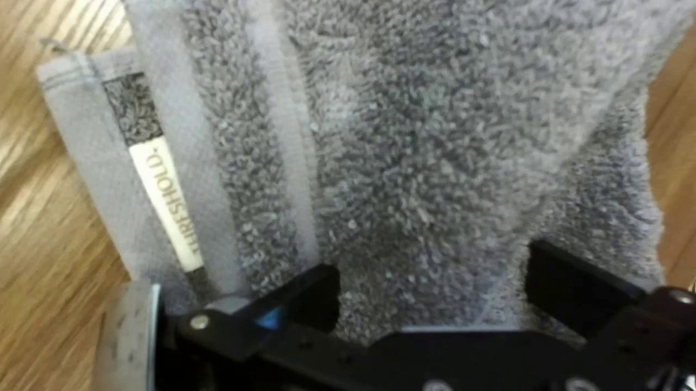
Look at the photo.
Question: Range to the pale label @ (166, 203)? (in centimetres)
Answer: Around 11.6 cm

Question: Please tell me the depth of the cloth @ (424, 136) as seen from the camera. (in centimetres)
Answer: Around 11.8 cm

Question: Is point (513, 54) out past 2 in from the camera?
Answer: Yes

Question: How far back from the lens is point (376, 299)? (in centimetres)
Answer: Around 13.5 cm

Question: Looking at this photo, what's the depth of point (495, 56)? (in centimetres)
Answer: Around 11.1 cm

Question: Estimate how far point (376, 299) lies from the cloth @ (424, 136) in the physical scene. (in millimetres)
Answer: Around 57 mm

